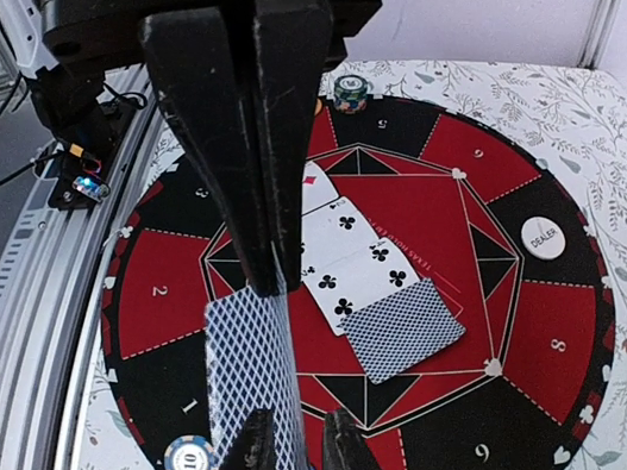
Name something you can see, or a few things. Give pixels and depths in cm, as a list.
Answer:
- blue-backed card [250,384]: 11.4 cm
- white dealer button [544,238]: 34.6 cm
- round red-and-black mat [469,158]: 41.3 cm
- face-down card [401,334]: 30.9 cm
- striped chip [351,91]: 44.2 cm

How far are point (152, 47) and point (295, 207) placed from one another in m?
0.053

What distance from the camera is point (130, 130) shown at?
0.480 meters

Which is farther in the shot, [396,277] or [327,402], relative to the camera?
[396,277]

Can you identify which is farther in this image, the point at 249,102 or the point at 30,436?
the point at 30,436

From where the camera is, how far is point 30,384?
0.292 m

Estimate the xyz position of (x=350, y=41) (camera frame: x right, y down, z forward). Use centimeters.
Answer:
(6.0, -30.1, 58.1)

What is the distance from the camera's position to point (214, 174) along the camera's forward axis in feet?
0.307

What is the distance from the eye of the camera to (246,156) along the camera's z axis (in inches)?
3.72

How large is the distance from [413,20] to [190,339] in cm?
53.5

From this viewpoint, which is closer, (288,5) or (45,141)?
(288,5)

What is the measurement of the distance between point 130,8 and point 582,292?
1.272 ft

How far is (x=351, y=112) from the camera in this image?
0.464 metres

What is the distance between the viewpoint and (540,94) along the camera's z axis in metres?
0.481

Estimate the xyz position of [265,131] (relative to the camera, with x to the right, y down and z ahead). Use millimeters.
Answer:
(-11, -25, 95)

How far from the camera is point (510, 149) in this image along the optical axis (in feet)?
1.375

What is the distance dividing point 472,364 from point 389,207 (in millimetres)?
166

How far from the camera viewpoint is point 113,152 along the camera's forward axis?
0.455 meters
